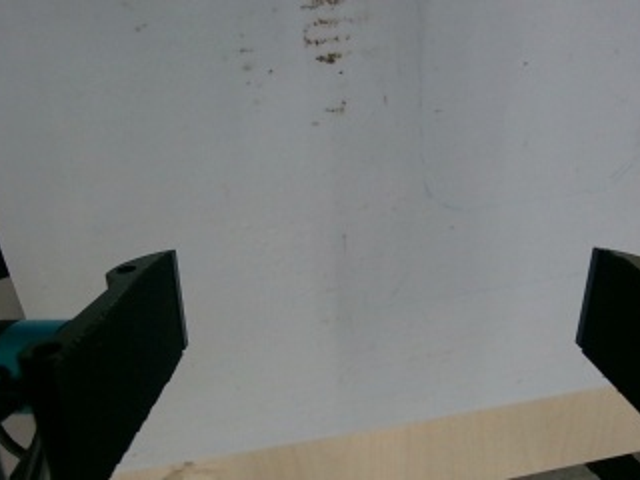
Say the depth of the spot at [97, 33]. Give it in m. approximately 0.269 m
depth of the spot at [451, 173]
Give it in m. approximately 0.324 m
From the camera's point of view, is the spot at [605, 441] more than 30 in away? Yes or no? no
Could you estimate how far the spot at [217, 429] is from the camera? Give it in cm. approximately 37.3 cm
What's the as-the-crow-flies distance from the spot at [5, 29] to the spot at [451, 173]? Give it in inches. approximately 11.9 in
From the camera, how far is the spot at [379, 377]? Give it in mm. approximately 376 mm
